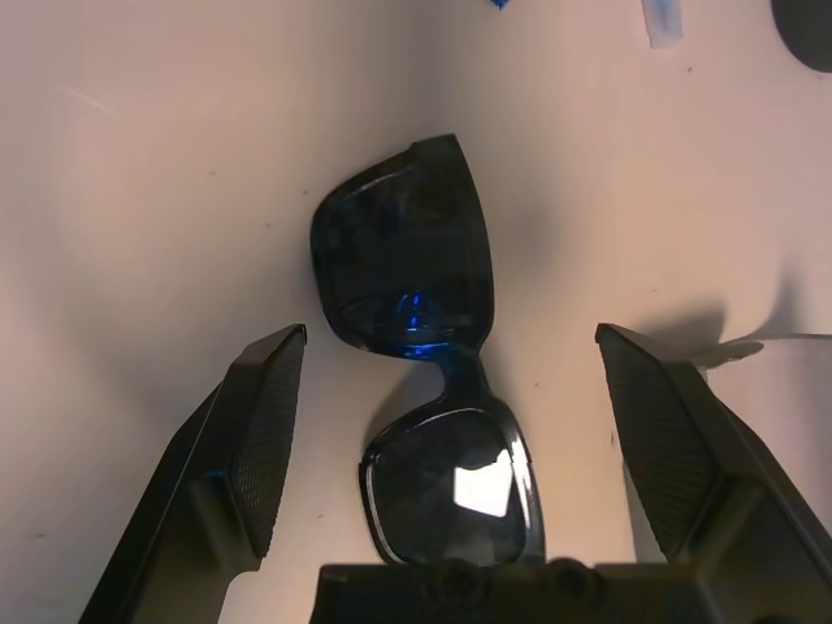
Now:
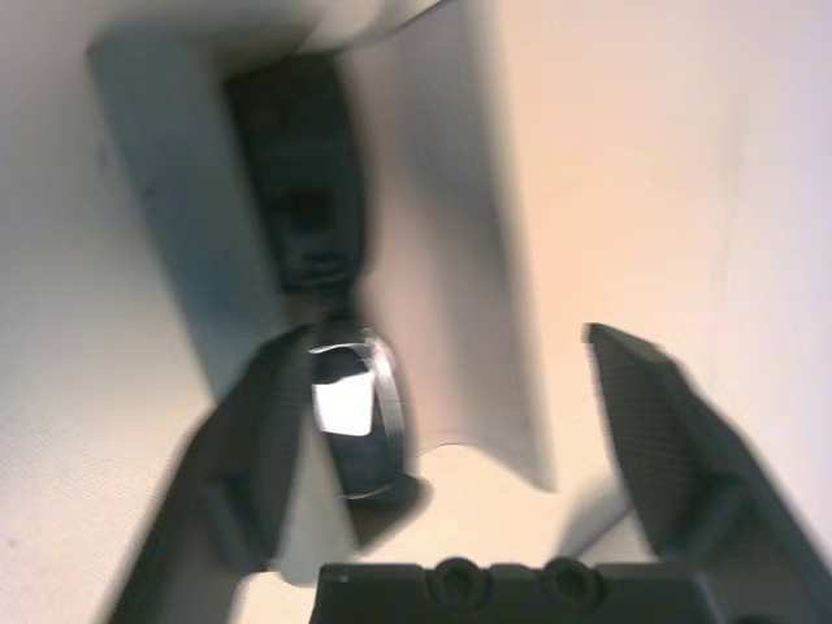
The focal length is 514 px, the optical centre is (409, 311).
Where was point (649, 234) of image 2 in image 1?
out of view
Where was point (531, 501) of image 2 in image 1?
out of view
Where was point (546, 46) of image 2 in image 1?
out of view
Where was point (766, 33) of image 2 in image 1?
out of view
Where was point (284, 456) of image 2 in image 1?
on the gripper
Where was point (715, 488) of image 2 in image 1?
on the gripper
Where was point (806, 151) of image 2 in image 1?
out of view
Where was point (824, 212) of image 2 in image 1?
out of view
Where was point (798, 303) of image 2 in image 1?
out of view
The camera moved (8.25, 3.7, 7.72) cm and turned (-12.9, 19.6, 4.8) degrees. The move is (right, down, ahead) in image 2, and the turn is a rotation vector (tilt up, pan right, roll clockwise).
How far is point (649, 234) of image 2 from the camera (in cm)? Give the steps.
In image 1: out of view, so can't triangulate
Estimated depth: about 28.7 cm
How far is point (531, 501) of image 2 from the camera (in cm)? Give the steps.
In image 1: out of view, so can't triangulate
Estimated depth: about 26.9 cm
